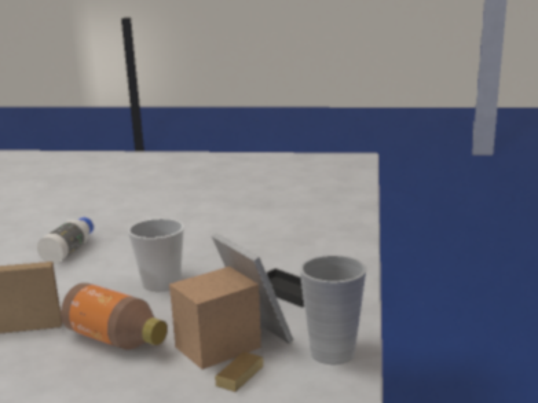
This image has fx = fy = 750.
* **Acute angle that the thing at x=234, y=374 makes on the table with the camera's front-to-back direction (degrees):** 31 deg
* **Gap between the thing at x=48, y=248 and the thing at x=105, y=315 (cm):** 19.7 cm
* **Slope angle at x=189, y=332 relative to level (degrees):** 90 deg
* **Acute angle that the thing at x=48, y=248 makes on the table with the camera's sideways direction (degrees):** 73 deg
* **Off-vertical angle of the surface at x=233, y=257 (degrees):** 19 deg
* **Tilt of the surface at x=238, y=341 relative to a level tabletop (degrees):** 90 deg
